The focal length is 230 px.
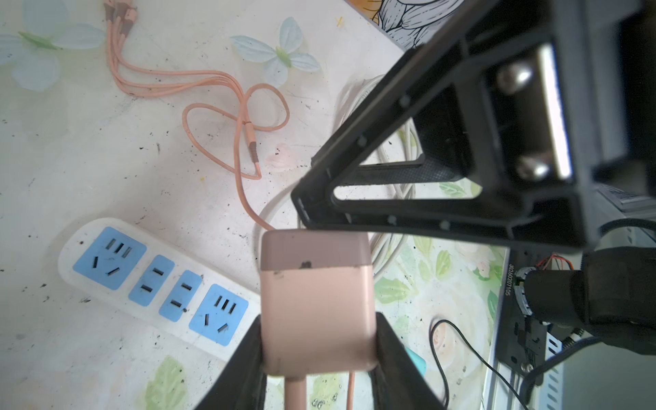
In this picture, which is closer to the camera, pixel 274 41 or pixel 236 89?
pixel 236 89

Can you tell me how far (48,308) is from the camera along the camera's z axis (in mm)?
177

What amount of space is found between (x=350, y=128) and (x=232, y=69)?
0.882 ft

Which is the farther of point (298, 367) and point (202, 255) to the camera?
point (202, 255)

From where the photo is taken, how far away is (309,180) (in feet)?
0.27

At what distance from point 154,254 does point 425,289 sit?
0.949 feet

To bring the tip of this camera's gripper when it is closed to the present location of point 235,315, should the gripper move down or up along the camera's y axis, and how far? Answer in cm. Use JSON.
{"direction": "down", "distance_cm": 4.0}

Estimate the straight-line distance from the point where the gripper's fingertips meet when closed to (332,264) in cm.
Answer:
3.3

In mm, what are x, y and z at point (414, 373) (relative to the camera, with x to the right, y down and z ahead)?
(27, 47, 65)

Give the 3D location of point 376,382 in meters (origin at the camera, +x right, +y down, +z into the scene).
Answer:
(0.021, 0.064, 0.085)

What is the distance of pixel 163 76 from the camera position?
252 millimetres

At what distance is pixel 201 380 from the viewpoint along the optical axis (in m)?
0.19

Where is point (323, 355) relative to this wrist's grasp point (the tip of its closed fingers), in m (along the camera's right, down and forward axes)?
(0.002, -0.002, -0.018)

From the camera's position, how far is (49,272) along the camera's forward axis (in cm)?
18.3

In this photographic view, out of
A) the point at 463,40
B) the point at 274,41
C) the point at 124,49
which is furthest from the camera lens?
the point at 274,41

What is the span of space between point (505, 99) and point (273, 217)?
21.8cm

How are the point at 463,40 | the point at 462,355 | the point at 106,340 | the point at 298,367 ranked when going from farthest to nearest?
the point at 462,355 > the point at 106,340 > the point at 298,367 > the point at 463,40

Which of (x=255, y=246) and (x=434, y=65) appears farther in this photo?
(x=255, y=246)

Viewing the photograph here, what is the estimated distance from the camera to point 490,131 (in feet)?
0.20

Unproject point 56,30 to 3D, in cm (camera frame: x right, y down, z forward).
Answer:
(-26.5, -15.7, 23.1)

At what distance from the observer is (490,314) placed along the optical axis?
30.6 cm

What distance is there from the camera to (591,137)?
51 mm

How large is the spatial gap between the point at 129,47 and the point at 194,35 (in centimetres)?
6.9

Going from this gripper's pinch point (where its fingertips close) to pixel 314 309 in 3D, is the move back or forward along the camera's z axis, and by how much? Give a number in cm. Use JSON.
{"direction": "back", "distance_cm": 1.7}

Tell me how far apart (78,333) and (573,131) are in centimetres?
29.8

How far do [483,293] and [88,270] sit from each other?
1.387 ft

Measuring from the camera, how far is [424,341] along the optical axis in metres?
0.27
